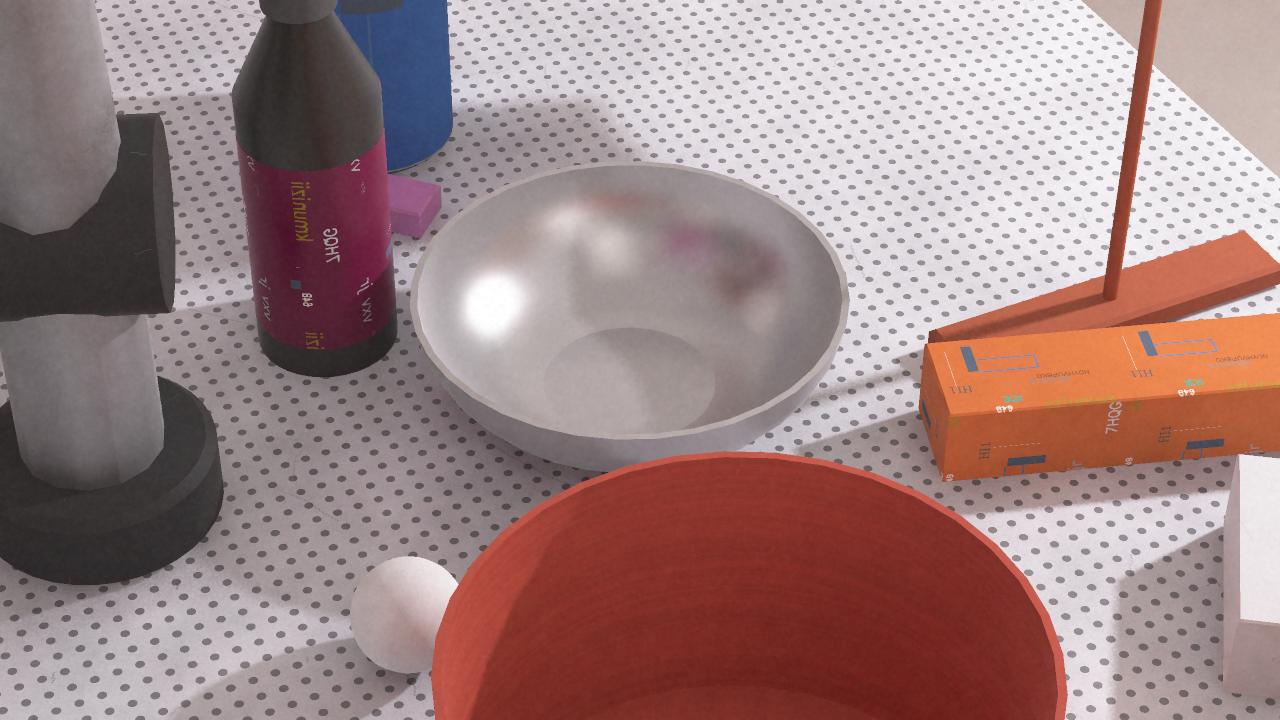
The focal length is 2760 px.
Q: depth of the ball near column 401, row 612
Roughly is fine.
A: approx. 996 millimeters
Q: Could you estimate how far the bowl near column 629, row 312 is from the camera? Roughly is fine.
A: approx. 1176 millimeters
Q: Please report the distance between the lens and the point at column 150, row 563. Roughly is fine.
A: approx. 1055 millimeters
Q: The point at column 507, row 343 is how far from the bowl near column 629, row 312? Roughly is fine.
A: approx. 57 millimeters
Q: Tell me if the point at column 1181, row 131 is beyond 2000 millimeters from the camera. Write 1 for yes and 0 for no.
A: 0
